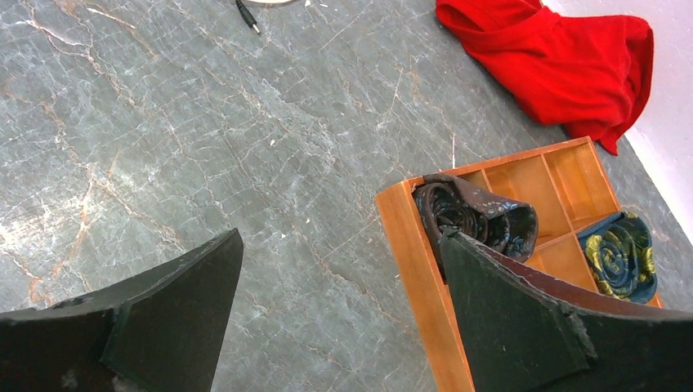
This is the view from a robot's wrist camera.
### how far the spot at pixel 112,196 from the spot at pixel 524,314
In millimeters, please. Just the number.
261

### From this vantage point, how far off is the spot at pixel 414,36 (millimeters)? Just the number.
395

### How much farther into the scene does the spot at pixel 620,131 lie than the spot at pixel 524,314 (millimeters)? Just the number.
394

### Quick one: depth of the spot at pixel 145,42 (millimeters)? Just the number.
280

